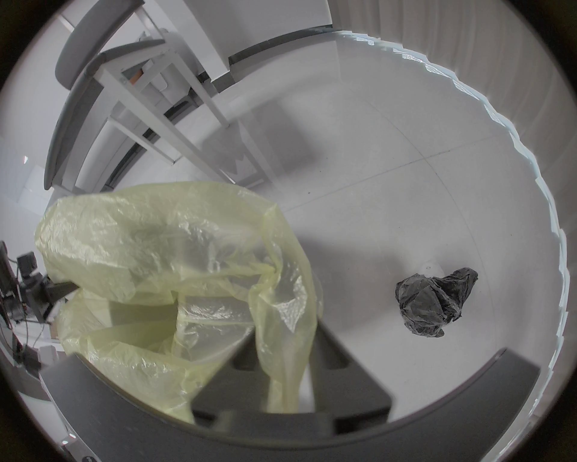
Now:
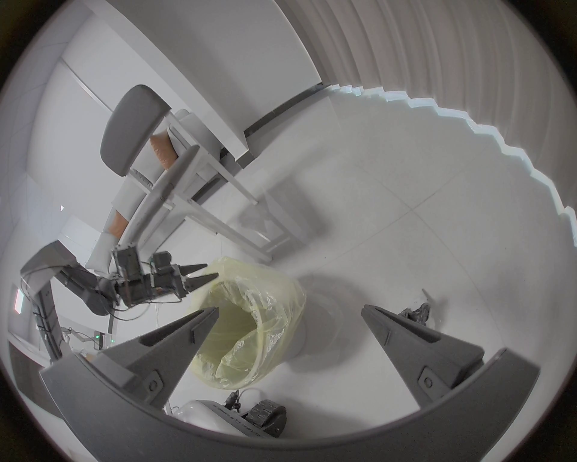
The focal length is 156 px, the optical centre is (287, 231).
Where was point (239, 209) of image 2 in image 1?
[208, 131]
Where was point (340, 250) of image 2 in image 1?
[332, 185]
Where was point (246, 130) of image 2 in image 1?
[231, 57]
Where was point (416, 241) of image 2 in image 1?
[428, 193]
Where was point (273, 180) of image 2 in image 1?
[252, 103]
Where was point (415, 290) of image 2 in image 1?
[422, 252]
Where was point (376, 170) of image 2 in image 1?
[385, 109]
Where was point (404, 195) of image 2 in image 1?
[417, 141]
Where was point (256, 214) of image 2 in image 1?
[226, 138]
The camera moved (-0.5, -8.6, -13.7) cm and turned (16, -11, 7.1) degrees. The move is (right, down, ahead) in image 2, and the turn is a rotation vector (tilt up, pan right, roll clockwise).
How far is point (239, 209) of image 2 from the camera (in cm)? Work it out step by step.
Same point in image 1: (208, 131)
Lens distortion: too large to triangulate
Depth by eye: about 90.9 cm
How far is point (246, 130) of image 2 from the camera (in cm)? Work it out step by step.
Same point in image 1: (231, 57)
Lens distortion: too large to triangulate
Depth by eye: about 157.8 cm
